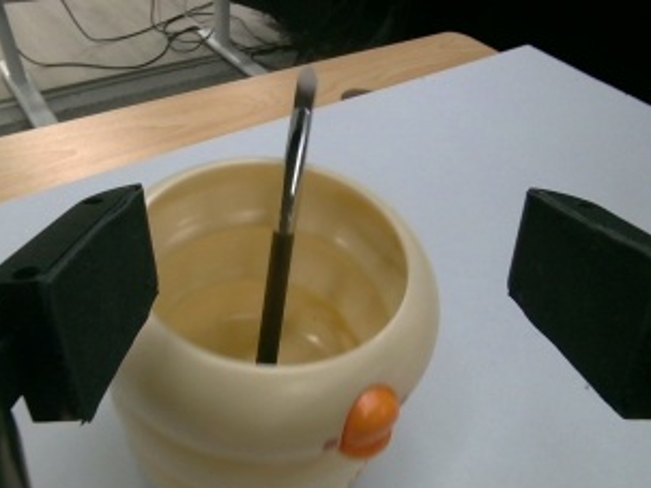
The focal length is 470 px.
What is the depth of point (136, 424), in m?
0.132
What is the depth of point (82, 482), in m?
0.173
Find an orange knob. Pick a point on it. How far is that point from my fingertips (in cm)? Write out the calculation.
Where the fingertips would meet: pixel (327, 238), depth ≈ 10.8 cm
Orange knob: pixel (374, 409), depth ≈ 11.0 cm
Ahead = object depth − fingertip depth = 11.0 − 10.8 = 0.2 cm
Right of the fingertips ≈ 1.1 cm
Down from the fingertips ≈ 4.0 cm
Total distance = √(ahead² + right² + down²) = √(0.2² + 1.1² + 4.0²) = 4.2 cm
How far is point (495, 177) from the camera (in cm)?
35.0
